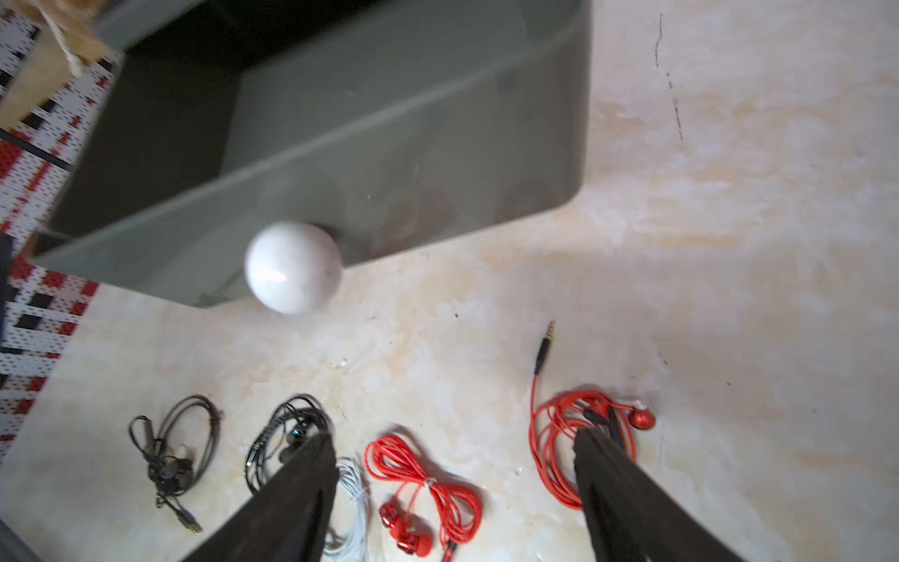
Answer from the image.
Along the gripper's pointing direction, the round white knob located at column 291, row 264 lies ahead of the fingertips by 0.9 inches.
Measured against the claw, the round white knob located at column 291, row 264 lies left.
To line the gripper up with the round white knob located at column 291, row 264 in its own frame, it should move 1.9 inches left and 1.9 inches up.
